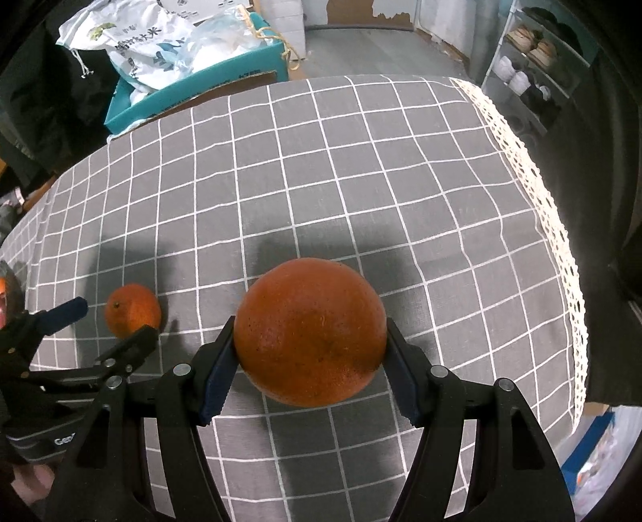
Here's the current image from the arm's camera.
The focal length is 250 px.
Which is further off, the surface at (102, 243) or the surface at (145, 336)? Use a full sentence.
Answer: Of the surface at (102, 243) and the surface at (145, 336), the one with the larger depth is the surface at (102, 243).
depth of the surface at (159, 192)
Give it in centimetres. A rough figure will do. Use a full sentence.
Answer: The z-distance from the camera to the surface at (159, 192) is 20 cm.
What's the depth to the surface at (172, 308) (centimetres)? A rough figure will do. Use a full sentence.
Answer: In camera coordinates, the surface at (172, 308) has a depth of 17 cm.
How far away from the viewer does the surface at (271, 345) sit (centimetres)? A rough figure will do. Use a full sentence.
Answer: In camera coordinates, the surface at (271, 345) has a depth of 9 cm.
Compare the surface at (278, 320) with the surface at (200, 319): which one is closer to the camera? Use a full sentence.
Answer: In the comparison between the surface at (278, 320) and the surface at (200, 319), the closer to the camera is the surface at (278, 320).
